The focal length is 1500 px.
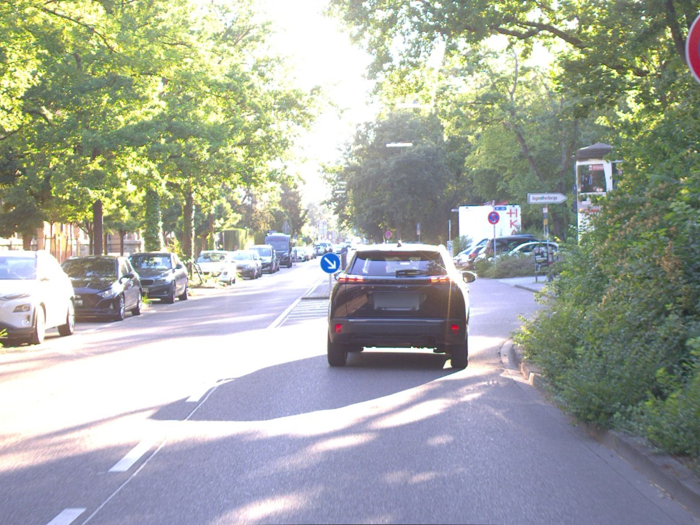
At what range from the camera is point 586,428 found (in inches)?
492

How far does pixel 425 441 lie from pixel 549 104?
53291 millimetres

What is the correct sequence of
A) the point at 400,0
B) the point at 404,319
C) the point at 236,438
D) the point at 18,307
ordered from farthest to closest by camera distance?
1. the point at 400,0
2. the point at 18,307
3. the point at 404,319
4. the point at 236,438

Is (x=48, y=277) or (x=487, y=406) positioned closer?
(x=487, y=406)

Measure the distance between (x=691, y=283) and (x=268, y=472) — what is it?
175 inches

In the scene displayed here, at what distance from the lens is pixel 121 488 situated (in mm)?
9333

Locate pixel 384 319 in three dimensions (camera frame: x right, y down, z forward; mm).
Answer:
(414, 670, 17734)

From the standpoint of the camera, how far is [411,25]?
3074 cm

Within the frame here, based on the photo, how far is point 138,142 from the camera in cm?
3625

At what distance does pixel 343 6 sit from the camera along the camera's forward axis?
31902mm

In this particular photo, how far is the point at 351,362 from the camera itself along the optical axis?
60.2ft

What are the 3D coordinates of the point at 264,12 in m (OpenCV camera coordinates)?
(-3.19, -9.32, 56.33)

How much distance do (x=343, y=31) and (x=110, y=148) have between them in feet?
30.7

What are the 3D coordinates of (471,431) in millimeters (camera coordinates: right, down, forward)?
(1010, 1393, 12419)

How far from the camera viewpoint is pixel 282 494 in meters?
9.18

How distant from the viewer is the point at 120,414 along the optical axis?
44.3 ft

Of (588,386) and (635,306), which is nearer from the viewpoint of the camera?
(588,386)

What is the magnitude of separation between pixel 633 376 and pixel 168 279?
3212 cm

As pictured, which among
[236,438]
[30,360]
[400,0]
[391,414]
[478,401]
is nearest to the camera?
[236,438]

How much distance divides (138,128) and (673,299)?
2485 centimetres

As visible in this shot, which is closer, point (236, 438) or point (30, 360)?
point (236, 438)

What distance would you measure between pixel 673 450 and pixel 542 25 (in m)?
23.9

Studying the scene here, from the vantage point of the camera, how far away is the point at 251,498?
899 cm
